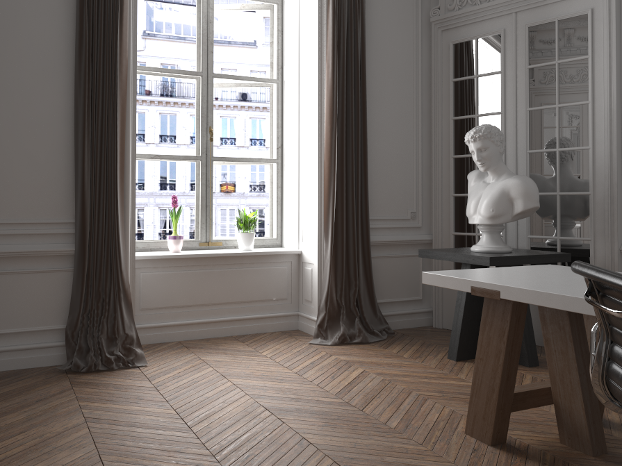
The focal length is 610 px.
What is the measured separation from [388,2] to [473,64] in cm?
93

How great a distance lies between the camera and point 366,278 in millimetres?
5165

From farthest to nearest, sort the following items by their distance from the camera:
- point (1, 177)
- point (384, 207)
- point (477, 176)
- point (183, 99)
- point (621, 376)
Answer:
point (183, 99), point (384, 207), point (477, 176), point (1, 177), point (621, 376)

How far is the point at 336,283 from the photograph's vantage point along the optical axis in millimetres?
5026

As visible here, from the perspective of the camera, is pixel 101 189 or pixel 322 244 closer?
pixel 101 189

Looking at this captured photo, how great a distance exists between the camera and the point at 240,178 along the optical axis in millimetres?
8372

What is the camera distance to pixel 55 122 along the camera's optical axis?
13.5 feet

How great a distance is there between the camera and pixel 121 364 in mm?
4083

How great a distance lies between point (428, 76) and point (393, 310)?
7.01ft

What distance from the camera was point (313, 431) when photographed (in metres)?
3.01

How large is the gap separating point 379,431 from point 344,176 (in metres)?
2.41

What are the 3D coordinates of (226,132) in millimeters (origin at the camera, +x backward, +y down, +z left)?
(-8285, -1374, 1156)

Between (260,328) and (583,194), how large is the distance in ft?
9.02

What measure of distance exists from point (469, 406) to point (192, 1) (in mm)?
6832

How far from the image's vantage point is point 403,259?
547 cm

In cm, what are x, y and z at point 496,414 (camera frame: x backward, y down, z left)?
(-282, 81, -83)

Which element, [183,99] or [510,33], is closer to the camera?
[510,33]

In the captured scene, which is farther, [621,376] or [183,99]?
[183,99]

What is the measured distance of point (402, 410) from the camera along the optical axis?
3.32 meters

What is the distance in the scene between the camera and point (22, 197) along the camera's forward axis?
159 inches

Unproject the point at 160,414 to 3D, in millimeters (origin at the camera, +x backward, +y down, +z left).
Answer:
(-3226, 936, 775)

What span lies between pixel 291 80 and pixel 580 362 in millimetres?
3549

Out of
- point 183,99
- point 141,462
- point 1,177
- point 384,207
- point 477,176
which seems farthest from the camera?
point 183,99
